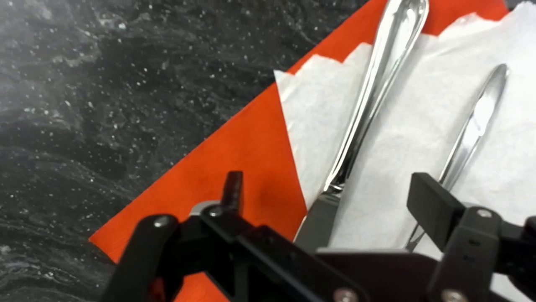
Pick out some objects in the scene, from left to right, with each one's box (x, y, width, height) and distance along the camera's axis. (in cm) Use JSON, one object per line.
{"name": "orange napkin", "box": [90, 0, 418, 302], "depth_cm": 16.8}
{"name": "white paper napkin", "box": [275, 3, 261, 246], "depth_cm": 16.8}
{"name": "thin silver utensil", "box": [294, 0, 135, 253], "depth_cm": 15.8}
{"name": "thin silver utensil", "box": [405, 64, 103, 188], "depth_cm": 16.6}

